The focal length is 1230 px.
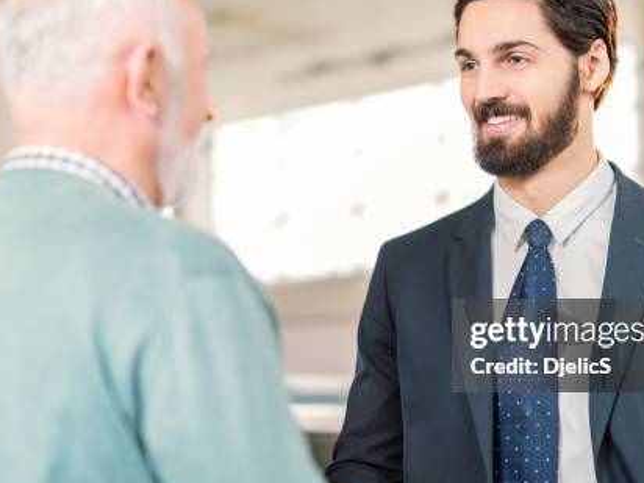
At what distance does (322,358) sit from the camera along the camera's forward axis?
15.1 metres

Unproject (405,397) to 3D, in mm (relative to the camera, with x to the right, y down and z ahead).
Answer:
(124, 232, 1818)

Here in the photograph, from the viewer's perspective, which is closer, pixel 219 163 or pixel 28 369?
pixel 28 369

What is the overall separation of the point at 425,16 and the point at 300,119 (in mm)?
3718

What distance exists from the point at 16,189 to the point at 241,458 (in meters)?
0.35

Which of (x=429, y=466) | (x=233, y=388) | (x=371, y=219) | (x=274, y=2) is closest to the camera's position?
(x=233, y=388)

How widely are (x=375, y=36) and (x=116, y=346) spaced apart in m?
13.4

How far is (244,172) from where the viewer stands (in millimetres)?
17549

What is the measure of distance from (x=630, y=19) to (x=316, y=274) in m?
5.58

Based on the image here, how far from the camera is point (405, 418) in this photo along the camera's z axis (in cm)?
181

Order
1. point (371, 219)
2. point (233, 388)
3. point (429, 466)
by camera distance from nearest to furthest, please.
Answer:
point (233, 388), point (429, 466), point (371, 219)

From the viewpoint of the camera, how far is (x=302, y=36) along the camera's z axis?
14.6 m

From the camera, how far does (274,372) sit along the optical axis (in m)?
1.12

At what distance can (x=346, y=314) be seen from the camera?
15946 millimetres

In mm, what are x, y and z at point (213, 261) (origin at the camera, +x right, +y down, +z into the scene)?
(-99, 19, 1124)

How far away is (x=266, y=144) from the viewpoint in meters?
17.1

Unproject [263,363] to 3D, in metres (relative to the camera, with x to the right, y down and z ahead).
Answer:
(-0.05, 0.11, 1.11)

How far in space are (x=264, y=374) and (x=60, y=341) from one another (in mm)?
188

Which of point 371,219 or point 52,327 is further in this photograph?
point 371,219

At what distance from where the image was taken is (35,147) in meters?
1.23

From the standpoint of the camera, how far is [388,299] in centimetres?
191

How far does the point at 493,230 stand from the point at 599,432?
1.21ft
